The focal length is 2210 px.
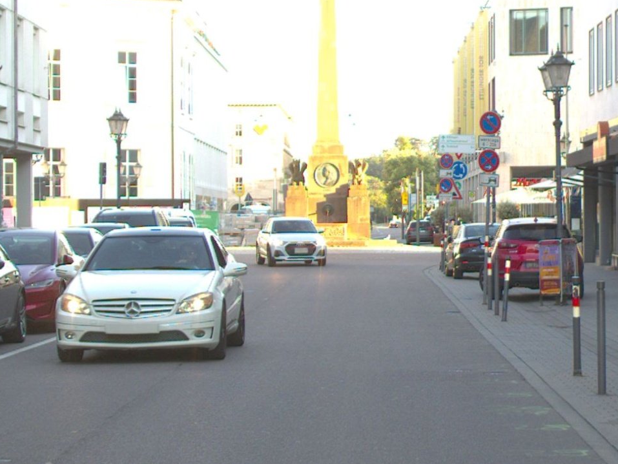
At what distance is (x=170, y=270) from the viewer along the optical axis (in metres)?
23.9

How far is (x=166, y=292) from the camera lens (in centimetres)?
2307

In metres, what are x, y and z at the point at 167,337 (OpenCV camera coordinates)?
(-1.47, 1.08, 23.08)

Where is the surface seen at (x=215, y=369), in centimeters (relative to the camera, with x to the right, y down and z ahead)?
(-88, 130, 2103)

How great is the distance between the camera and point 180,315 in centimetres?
2306

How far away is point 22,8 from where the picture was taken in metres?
63.8

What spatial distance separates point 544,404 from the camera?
1785 cm

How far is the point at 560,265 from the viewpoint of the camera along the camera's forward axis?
40526 millimetres

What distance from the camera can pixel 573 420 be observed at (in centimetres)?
1631

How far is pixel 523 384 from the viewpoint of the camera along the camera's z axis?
1976 centimetres

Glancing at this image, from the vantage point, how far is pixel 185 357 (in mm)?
23099
